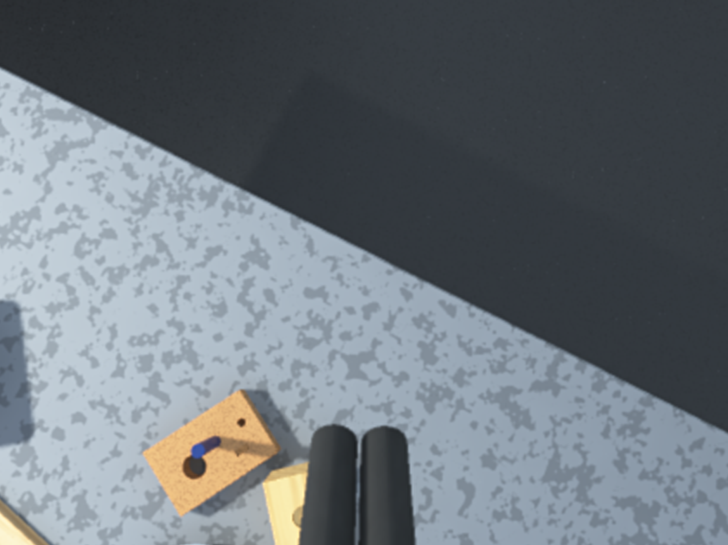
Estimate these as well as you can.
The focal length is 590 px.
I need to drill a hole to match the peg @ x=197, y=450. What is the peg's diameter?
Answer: Around 9mm.
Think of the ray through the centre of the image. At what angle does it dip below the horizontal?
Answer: Around 80°.
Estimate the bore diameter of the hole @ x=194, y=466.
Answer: Around 18mm.
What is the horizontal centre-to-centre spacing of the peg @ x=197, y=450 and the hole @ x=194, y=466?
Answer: Around 23mm.
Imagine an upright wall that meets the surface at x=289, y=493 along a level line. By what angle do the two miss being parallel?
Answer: Around 90°.
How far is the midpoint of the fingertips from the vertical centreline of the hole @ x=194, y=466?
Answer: Around 122mm.
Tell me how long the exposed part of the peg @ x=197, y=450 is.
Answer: Around 50mm.
